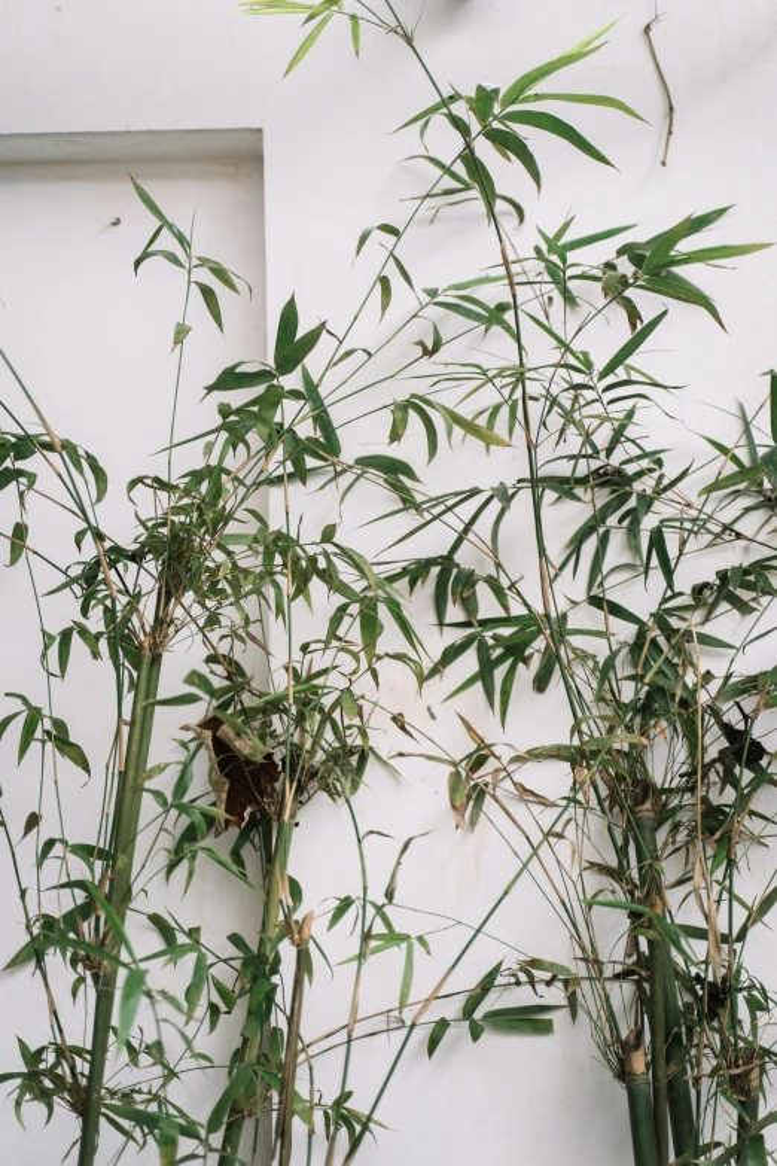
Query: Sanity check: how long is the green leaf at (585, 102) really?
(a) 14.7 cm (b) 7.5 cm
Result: a
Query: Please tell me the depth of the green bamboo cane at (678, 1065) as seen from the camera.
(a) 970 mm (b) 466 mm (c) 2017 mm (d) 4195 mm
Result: c
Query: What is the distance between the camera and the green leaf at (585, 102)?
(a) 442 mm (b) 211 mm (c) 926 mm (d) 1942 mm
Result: d
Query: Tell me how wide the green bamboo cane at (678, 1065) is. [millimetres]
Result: 27 mm
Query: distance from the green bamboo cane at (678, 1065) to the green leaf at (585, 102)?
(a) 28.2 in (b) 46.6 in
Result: b
